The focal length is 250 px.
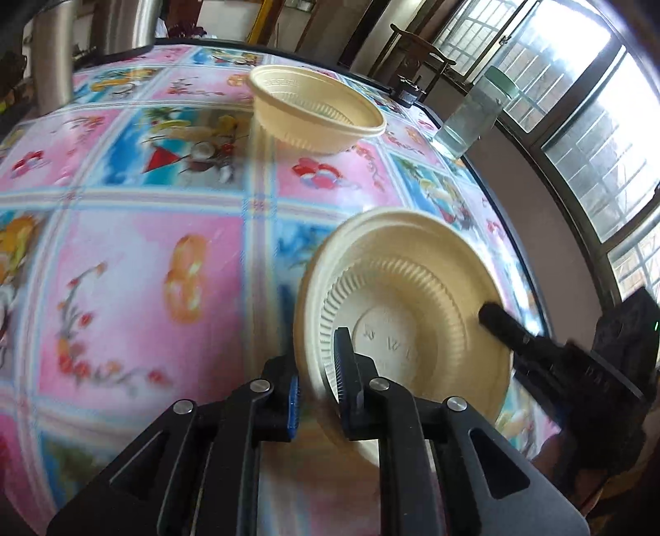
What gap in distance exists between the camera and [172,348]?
0.352ft

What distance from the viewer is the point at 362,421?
64mm

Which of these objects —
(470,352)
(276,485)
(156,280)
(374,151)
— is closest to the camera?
(276,485)

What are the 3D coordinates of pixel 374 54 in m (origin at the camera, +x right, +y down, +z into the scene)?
(0.414, -1.559, 1.312)

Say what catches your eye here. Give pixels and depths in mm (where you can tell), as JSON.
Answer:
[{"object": "flowered tablecloth", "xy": [136, 288], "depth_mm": 112}, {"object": "cream ribbed plastic bowl", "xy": [412, 288], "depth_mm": 161}, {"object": "dark chair", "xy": [417, 57]}, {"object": "green lid", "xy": [503, 82]}]

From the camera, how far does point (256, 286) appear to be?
141 mm

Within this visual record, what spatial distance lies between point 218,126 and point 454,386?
28.4 cm

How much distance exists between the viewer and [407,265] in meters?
0.15

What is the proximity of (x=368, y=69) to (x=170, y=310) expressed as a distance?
6.649ft

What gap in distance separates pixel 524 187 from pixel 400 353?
3.819 feet

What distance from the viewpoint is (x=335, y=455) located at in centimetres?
11.0

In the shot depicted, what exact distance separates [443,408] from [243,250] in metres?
0.13

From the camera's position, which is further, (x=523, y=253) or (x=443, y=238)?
(x=523, y=253)

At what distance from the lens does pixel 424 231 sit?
143 millimetres

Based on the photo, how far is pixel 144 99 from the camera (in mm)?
184

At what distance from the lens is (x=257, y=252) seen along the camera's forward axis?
0.496 ft

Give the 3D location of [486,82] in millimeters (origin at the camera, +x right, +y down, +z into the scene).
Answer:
(291, -321, 271)

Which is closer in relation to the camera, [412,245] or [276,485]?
[276,485]
